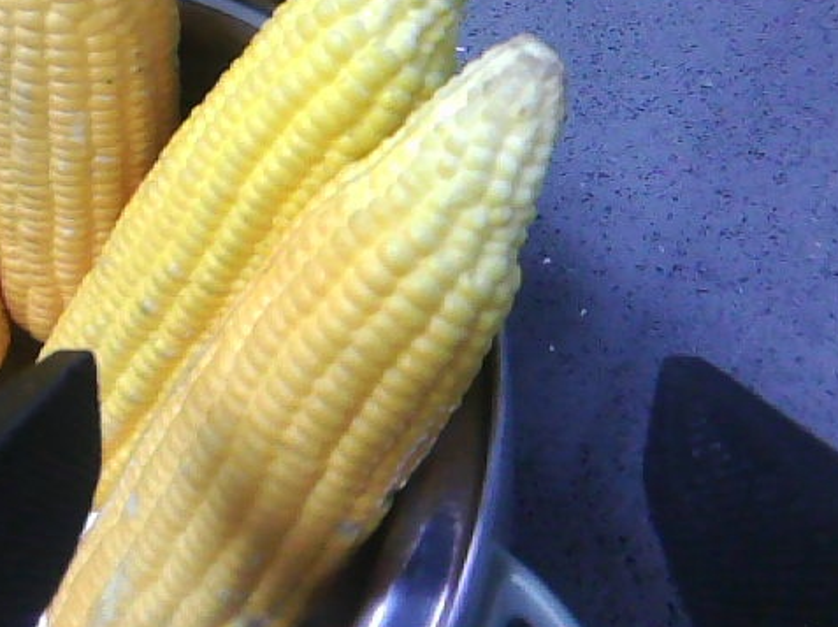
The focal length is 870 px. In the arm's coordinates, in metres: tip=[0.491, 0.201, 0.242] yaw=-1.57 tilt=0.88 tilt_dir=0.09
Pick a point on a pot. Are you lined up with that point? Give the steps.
Pot: pixel (436, 578)
Spot straight below the gripper: (409, 472)
Offset right in the picture: about 0.003 m
Offset up in the picture: about -0.015 m
Picture right, in the arm's axes = (cos(yaw), sin(yaw)) = (cos(-1.57), sin(-1.57)) = (0.001, -1.000)
Picture up, in the arm's axes = (-sin(yaw), cos(yaw)) = (1.000, 0.001)
Move = offset right * picture right + offset up * picture up = 0.003 * (0.001, -1.000) + (-0.015) * (1.000, 0.001) = (-0.015, -0.003) m
Goal = tip + move = (0.491, 0.201) + (-0.015, -0.003) = (0.476, 0.198) m
Length of the move = sqrt((-0.015)^2 + (-0.003)^2) = 0.015 m
Lined up (within 0.02 m)? 0.015 < 0.02, so yes
